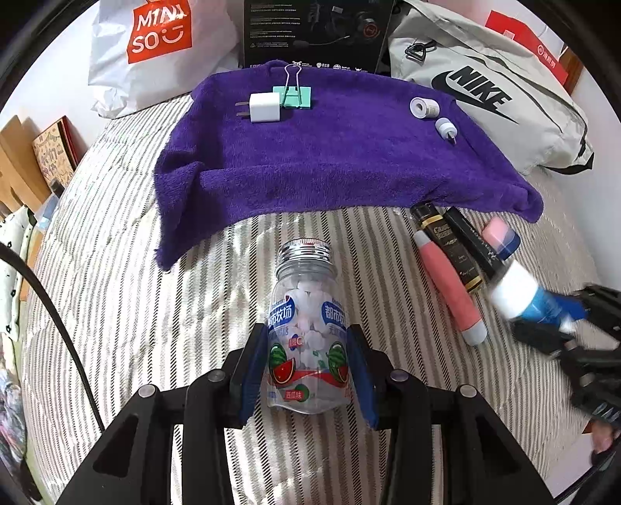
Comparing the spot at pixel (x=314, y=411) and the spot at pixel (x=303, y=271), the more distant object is the spot at pixel (x=303, y=271).
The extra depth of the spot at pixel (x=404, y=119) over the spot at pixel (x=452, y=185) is 8.6 centimeters.
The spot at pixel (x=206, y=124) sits 17.1 centimeters from the camera.
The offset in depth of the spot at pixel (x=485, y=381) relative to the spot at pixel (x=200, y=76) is -10.7 centimeters.
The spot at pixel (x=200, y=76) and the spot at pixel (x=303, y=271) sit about 32.6 centimeters from each other.
